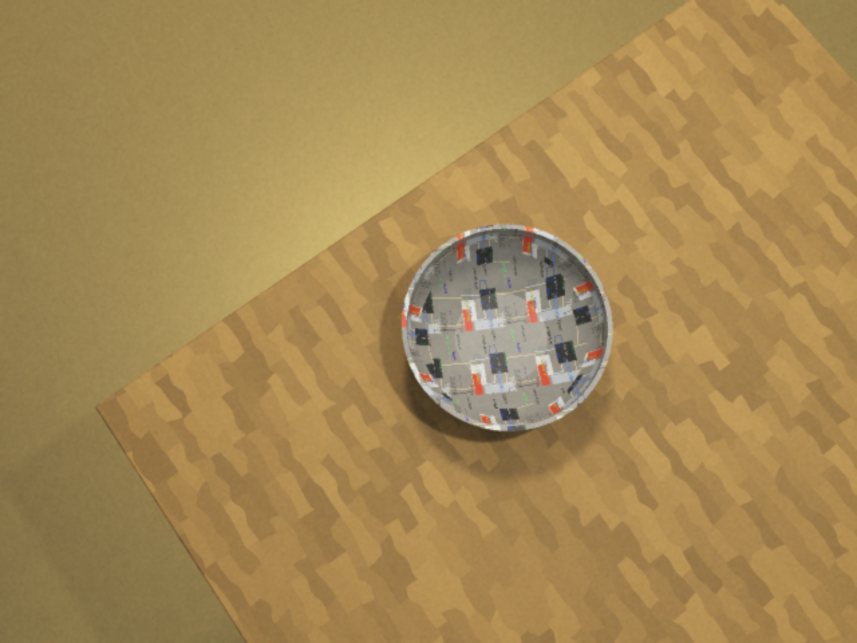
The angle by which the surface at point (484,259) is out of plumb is 44 degrees.
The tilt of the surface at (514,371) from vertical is 90 degrees.
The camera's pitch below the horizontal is 78 degrees.
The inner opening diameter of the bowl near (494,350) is 6.5 inches.
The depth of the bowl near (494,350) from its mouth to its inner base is 2.2 inches.
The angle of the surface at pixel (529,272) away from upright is 51 degrees.
